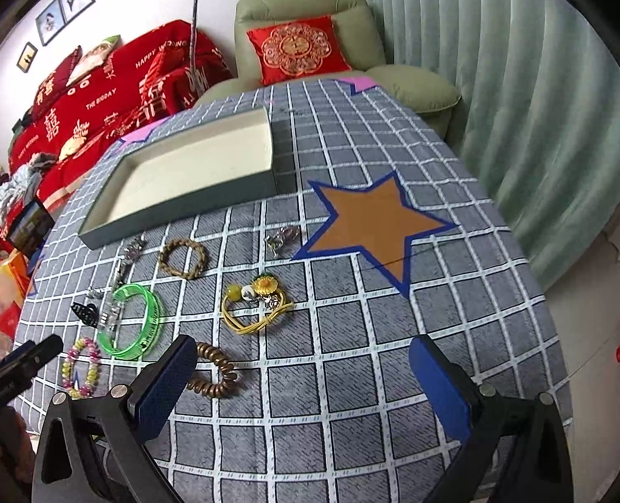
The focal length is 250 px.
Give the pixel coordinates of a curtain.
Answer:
(533,110)

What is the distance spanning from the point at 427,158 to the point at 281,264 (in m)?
0.243

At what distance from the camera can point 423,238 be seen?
21.7 centimetres

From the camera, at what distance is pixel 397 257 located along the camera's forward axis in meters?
0.208

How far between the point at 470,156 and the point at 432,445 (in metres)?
0.936

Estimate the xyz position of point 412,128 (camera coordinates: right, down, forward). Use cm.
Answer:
(16.5, -19.8, 34.4)

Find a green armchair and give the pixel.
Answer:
(359, 38)

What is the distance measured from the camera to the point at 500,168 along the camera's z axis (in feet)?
1.999

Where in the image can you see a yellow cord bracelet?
(256,308)

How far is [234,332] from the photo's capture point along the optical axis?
181 millimetres

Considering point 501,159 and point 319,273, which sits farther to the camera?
point 501,159

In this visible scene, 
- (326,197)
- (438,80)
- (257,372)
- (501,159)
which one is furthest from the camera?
(438,80)

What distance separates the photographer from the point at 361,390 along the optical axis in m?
0.148

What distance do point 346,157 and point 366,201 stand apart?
87 millimetres

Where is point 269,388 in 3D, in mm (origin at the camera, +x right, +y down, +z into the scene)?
(-28, 95, 154)

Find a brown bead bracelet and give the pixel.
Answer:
(215,373)

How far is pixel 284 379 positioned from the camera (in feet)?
0.515

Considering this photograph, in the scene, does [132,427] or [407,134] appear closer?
[132,427]

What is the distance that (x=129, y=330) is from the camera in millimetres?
186

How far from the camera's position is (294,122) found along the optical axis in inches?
14.96

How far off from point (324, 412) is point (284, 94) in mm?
582

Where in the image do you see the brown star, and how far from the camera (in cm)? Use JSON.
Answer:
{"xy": [370, 228], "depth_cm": 22.9}
